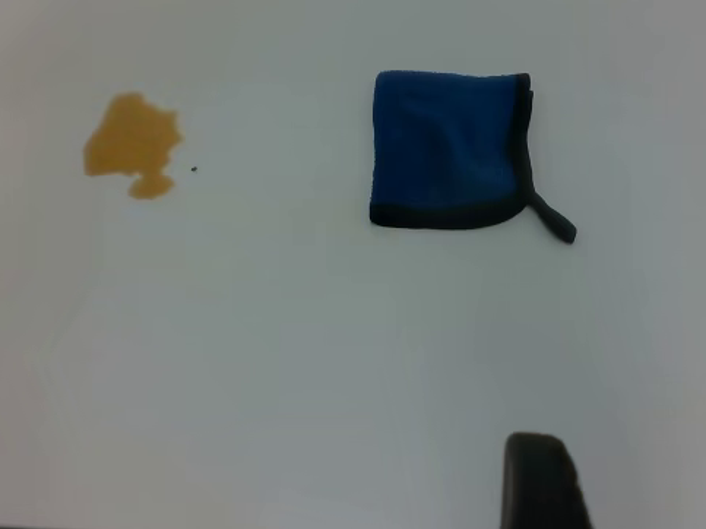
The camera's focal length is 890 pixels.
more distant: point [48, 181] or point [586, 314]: point [48, 181]
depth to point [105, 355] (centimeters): 52
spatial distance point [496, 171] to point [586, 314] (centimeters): 11
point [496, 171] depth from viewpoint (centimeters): 57
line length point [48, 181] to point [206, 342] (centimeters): 17
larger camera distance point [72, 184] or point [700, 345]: point [72, 184]
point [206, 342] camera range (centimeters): 52
